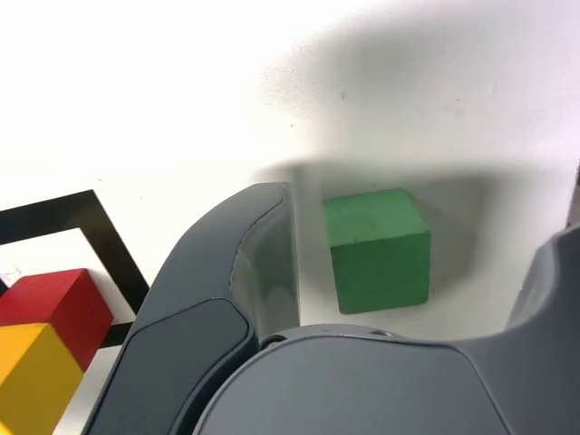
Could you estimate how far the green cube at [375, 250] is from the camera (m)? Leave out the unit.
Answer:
0.142
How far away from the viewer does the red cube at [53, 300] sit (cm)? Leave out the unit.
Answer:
17.6
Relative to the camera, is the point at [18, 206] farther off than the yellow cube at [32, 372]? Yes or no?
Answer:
yes
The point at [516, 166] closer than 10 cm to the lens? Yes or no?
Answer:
no
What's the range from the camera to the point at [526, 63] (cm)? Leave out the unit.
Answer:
14.4
